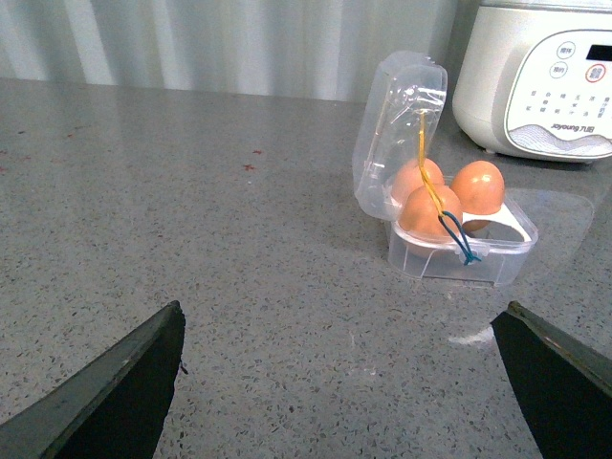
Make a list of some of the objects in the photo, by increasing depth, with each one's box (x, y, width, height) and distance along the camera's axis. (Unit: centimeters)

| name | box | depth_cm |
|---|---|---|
| brown egg | [398, 185, 65, 53] | 25.7 |
| brown egg | [391, 159, 54, 46] | 27.6 |
| brown egg | [450, 161, 55, 70] | 28.8 |

